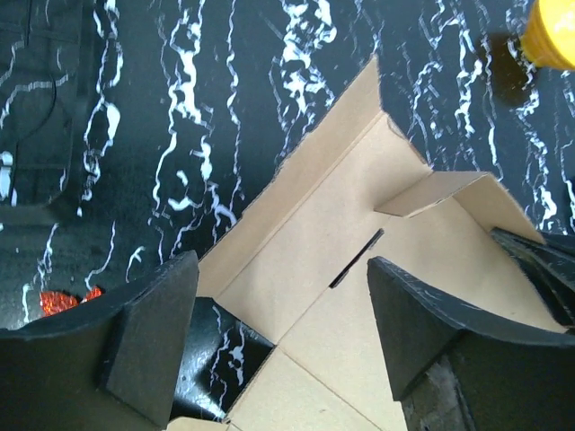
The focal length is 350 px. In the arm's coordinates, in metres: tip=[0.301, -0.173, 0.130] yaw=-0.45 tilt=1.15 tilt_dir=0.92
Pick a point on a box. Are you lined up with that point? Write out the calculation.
Box: at (354, 181)
Where the gripper would land if it went straight down: (224, 279)
Offset right in the image ≈ 0.081 m
Offset up in the image ≈ 0.071 m
Image right, in the arm's axes = (cos(yaw), sin(yaw)) = (cos(-0.45), sin(-0.45)) = (0.900, -0.435)
Image up, in the arm's axes = (-sin(yaw), cos(yaw)) = (0.435, 0.900)
Move = offset right × image right + offset up × image up = 0.081 × (0.900, -0.435) + 0.071 × (0.435, 0.900) = (0.104, 0.029) m
New position = tip + move = (0.301, -0.173) + (0.104, 0.029) = (0.405, -0.144) m
Length of the move = √(0.104² + 0.029²) = 0.108 m
Lined up (within 0.02 m)? 0.108 ≥ 0.02, so no
